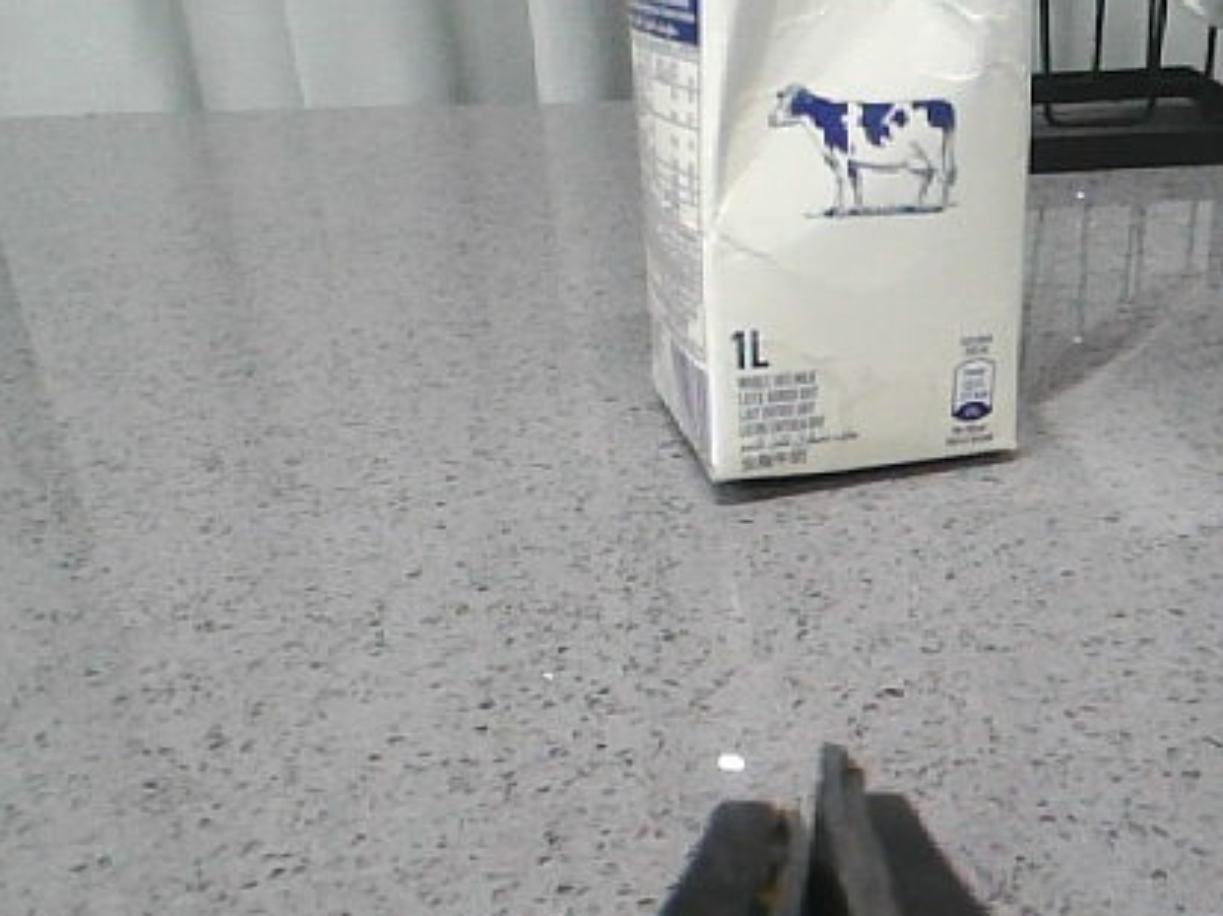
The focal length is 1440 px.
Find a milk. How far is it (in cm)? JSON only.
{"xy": [831, 66], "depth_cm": 28.9}
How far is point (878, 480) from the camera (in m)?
0.335
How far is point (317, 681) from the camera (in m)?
0.267
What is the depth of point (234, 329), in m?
0.442
